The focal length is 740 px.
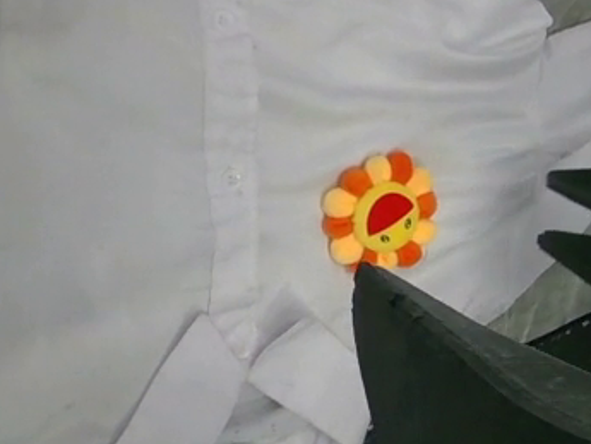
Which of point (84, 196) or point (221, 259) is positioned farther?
point (221, 259)

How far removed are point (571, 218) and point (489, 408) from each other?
0.44 metres

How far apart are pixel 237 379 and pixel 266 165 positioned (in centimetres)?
11.1

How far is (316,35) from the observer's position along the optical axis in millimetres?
394

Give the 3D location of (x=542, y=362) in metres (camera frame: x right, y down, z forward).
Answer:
(0.031, 0.018, 0.102)

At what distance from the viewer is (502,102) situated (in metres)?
0.48

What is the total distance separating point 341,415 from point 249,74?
0.20 meters

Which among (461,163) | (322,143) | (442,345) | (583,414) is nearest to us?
(583,414)

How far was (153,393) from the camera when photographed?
357mm

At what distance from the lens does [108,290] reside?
0.33 m

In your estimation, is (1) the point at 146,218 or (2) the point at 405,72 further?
(2) the point at 405,72

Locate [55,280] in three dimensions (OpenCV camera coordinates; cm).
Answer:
(-10.3, 2.5, 30.7)

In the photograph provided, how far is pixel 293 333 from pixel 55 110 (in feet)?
0.57

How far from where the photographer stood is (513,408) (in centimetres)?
8.6

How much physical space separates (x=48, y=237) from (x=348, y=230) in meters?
0.17

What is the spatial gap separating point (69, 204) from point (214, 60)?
0.10m

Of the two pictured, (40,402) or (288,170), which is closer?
(40,402)

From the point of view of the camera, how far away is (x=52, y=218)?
307mm

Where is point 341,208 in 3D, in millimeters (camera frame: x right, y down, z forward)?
(23, -8, 411)

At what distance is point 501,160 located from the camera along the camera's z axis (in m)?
0.48

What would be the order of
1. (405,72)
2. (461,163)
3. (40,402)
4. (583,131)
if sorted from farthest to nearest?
(583,131) → (461,163) → (405,72) → (40,402)

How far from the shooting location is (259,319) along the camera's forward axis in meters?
0.40

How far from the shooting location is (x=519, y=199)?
0.49 metres
